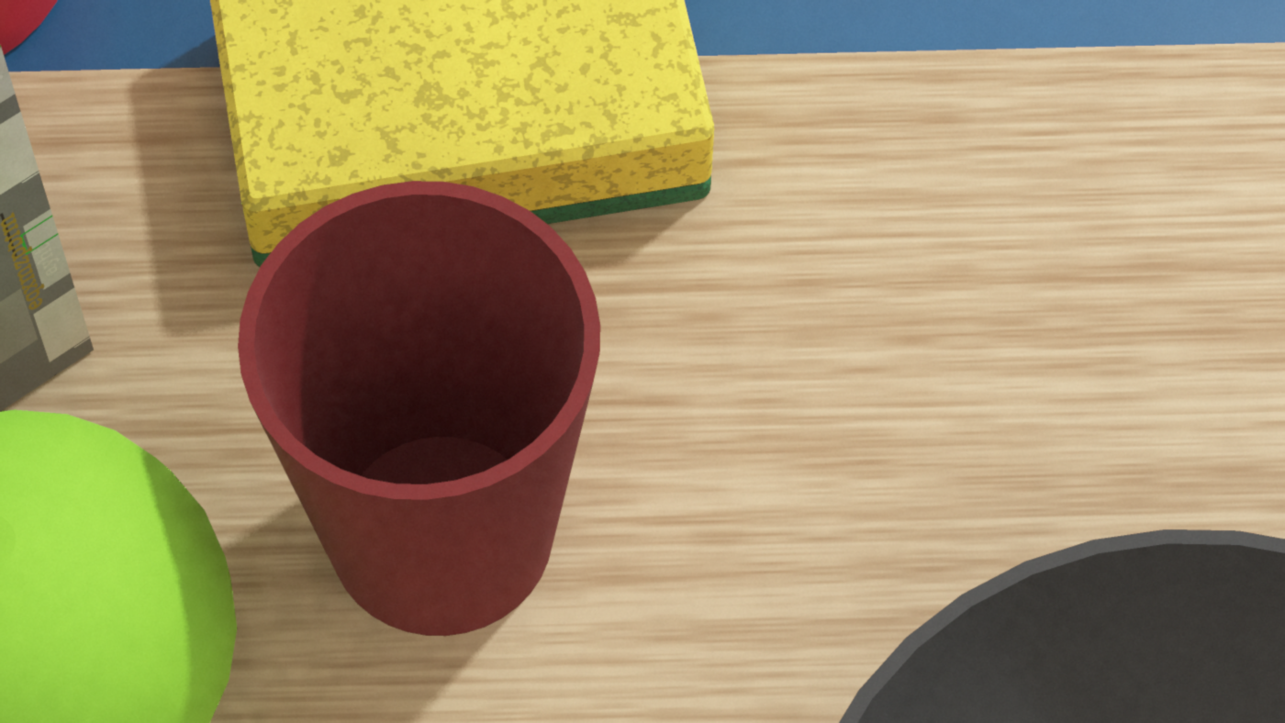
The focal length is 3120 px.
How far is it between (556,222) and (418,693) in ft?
0.37

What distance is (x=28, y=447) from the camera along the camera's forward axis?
578 millimetres

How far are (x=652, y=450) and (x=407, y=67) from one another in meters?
0.10

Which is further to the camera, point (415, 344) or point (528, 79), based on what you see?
point (528, 79)

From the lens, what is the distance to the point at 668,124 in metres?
0.66

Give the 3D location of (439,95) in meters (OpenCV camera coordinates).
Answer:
(-0.043, -0.057, 0.666)

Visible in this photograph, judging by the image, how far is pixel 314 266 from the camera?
590 mm

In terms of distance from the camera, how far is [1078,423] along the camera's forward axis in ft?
2.17

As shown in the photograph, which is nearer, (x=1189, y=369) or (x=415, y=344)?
(x=415, y=344)

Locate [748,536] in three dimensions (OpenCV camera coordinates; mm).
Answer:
(22, 36, 649)

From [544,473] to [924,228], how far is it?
0.475 ft

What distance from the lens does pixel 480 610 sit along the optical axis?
0.63 m

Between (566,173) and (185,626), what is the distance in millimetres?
143

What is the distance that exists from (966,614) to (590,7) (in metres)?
0.17

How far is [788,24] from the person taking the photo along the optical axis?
71.0cm

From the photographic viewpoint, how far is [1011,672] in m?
0.60

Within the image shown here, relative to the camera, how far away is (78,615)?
1.842 feet

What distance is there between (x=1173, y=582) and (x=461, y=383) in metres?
0.15

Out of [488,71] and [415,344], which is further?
[488,71]

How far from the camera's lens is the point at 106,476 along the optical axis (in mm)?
577

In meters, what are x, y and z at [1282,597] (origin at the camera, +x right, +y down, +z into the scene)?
(0.123, 0.045, 0.599)
